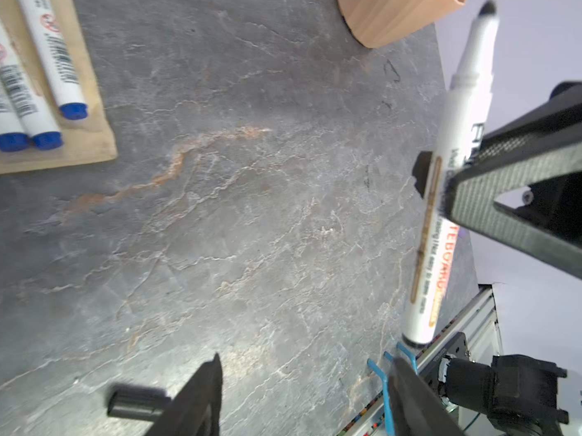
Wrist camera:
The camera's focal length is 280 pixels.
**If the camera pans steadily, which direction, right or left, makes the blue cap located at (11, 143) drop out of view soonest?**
right

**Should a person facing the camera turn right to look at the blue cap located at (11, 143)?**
yes

